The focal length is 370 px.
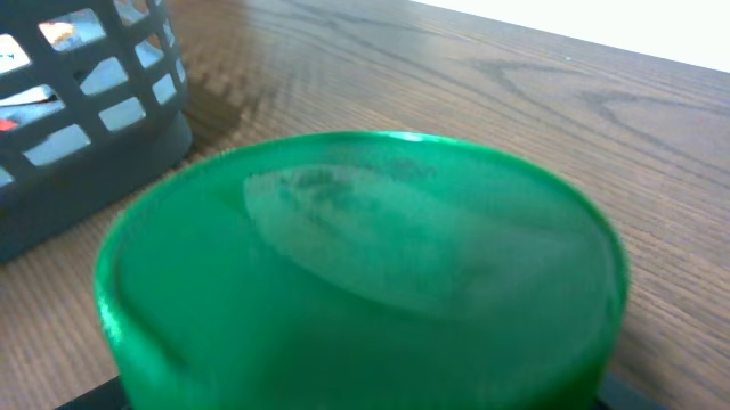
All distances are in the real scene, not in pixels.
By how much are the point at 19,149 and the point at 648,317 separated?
288 mm

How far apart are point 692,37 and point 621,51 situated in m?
0.046

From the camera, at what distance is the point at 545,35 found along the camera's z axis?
340 millimetres

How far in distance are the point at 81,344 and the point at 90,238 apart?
2.57 inches

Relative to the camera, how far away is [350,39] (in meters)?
0.358

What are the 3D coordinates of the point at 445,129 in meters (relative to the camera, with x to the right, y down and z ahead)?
(0.052, -0.052, 0.253)

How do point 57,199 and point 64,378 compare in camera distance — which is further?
point 57,199

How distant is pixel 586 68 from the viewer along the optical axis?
0.970 feet

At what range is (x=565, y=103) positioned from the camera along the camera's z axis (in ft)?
0.873

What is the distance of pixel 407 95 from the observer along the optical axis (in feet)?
0.935

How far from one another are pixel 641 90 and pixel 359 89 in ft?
0.691

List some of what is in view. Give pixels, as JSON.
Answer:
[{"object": "green lid", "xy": [365, 262]}]

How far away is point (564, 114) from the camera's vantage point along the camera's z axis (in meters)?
0.257

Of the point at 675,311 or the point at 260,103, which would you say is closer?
the point at 675,311

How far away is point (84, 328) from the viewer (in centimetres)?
16.9

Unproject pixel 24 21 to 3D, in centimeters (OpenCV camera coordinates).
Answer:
(-13.5, -7.3, 14.5)

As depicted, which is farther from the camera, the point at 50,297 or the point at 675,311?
the point at 50,297

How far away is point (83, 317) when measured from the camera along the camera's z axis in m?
0.173
